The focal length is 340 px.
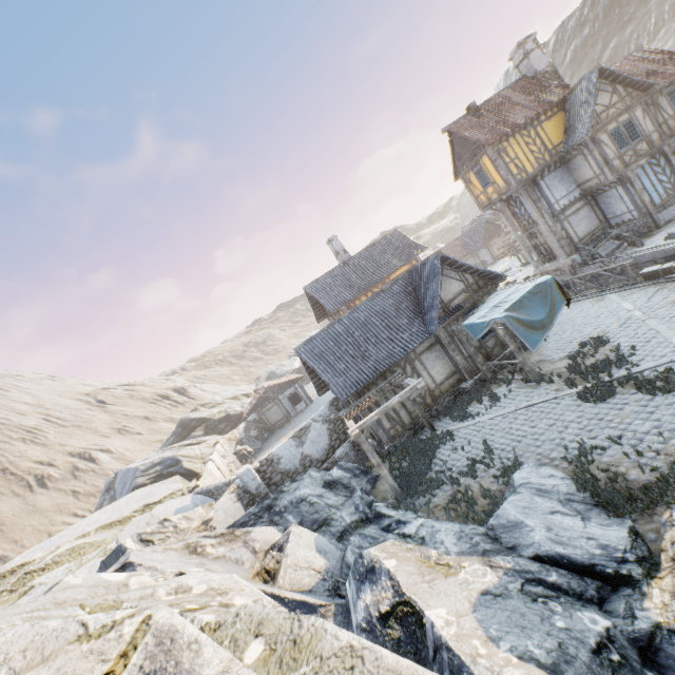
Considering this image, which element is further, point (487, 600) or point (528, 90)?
point (528, 90)

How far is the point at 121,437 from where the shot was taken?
197 feet

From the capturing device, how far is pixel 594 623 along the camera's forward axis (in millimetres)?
4988

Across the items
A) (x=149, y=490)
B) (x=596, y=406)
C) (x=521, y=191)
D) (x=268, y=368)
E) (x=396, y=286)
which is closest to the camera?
(x=596, y=406)

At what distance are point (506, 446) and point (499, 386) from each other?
4.46m

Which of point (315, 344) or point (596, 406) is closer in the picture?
point (596, 406)

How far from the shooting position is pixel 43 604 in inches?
200

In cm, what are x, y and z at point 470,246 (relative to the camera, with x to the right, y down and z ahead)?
(2015, -1378, 5097)

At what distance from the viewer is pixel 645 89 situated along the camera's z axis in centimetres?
1981

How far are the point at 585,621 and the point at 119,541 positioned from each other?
16.6m

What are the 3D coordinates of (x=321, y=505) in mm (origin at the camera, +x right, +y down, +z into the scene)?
(-579, 5958, 11953)

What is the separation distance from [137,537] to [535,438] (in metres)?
13.8

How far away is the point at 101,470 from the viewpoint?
50.5m

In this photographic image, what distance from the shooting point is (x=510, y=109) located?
22156 millimetres

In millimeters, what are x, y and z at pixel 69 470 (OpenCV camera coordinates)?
(-39840, 19803, 50094)

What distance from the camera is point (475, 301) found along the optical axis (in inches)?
658

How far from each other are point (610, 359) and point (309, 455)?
43.2 feet

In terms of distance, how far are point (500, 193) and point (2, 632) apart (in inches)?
1067

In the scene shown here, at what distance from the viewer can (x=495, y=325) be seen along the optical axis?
1359 centimetres

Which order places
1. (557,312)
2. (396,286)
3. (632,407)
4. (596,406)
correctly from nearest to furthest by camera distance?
(632,407)
(596,406)
(557,312)
(396,286)

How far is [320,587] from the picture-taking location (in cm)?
815

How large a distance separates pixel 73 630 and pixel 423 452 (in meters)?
11.6

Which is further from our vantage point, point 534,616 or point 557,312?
point 557,312
